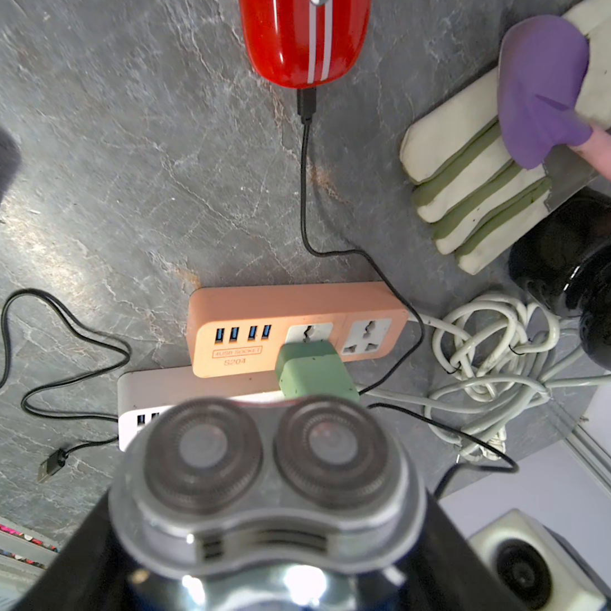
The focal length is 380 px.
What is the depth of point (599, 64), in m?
0.226
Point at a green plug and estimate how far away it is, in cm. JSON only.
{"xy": [313, 372], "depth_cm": 24.1}
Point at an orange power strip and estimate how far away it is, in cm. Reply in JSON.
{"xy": [293, 327], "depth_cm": 25.1}
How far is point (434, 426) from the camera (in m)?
0.460
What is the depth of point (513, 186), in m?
0.265
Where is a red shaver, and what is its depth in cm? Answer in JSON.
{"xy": [304, 10], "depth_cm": 14.6}
